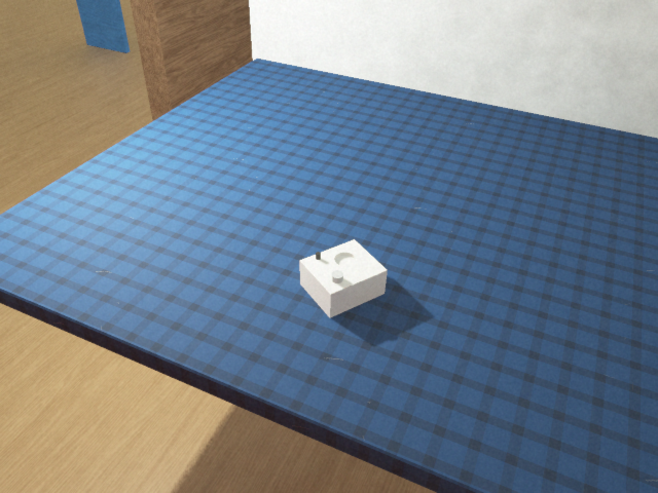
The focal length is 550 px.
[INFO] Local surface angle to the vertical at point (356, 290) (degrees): 1
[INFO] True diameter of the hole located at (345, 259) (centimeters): 3
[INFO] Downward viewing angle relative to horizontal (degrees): 39
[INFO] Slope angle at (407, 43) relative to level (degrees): 90
